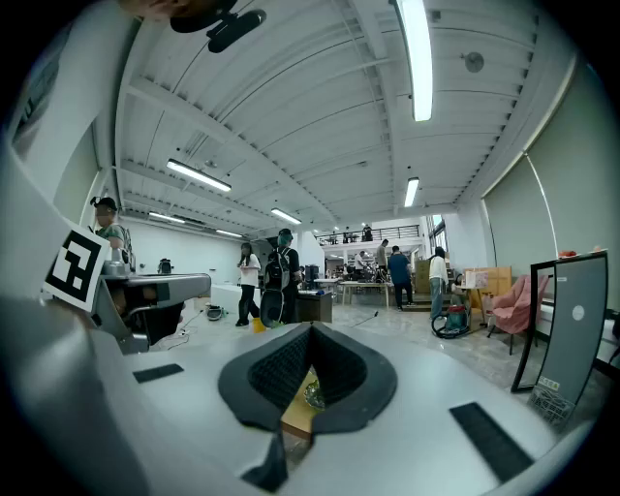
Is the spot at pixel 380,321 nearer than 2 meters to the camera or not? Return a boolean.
false
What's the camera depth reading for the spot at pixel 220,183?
2.25 meters
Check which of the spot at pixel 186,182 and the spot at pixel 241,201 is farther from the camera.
the spot at pixel 241,201
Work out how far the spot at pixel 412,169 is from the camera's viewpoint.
2.22 meters
